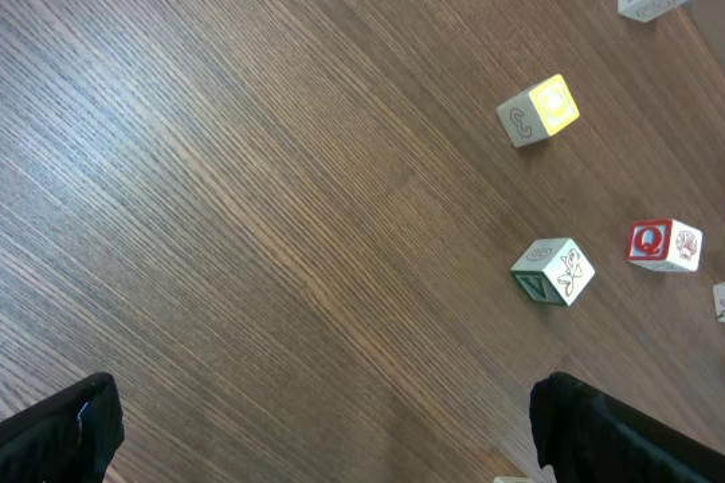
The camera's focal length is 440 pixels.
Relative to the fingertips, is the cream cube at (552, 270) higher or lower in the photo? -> higher
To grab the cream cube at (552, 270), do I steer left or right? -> right
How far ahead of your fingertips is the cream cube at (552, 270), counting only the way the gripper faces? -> 6.0 inches
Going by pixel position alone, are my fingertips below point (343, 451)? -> no
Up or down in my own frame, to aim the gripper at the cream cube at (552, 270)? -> down
